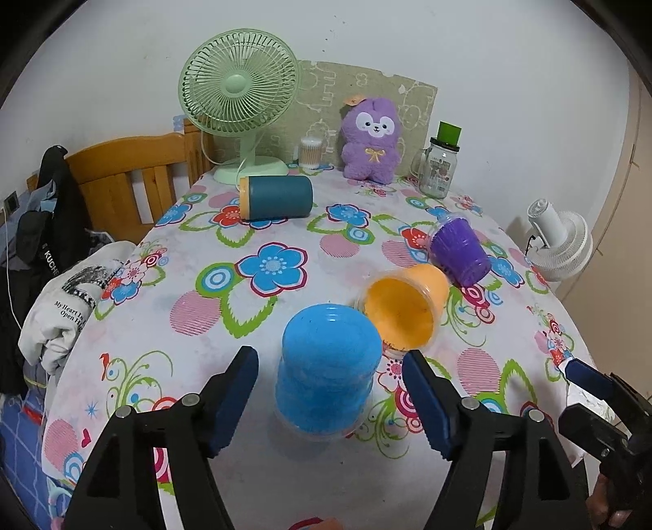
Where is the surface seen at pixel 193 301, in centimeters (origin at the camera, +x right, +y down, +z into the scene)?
(-14.1, 1.7, 23.5)

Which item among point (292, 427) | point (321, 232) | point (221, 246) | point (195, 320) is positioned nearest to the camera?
point (292, 427)

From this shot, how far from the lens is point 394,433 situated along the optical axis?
163 mm

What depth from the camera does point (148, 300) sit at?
22.5cm

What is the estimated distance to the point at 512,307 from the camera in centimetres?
28.2

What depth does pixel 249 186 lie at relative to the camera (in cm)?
32.4

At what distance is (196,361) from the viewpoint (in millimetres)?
187

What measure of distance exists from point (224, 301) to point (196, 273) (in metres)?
0.061

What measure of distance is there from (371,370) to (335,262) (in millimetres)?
199

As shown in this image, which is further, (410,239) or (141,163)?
(141,163)

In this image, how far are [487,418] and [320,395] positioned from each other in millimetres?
84

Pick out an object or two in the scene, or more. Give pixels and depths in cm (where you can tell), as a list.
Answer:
- wooden chair [128, 155]
- cotton swab tub [311, 152]: 54.5 cm
- orange cup [401, 312]: 22.0 cm
- purple cup [461, 253]: 28.0 cm
- glass jar [442, 167]
- teal cup [277, 198]: 34.1 cm

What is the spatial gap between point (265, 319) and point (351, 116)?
1.641 feet

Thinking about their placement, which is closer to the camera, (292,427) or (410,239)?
(292,427)

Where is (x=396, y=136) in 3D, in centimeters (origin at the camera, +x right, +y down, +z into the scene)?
(15.9, -34.7, 49.7)

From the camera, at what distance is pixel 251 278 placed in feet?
0.887

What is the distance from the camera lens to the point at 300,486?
127 mm

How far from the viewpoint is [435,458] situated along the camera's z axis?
0.146 meters
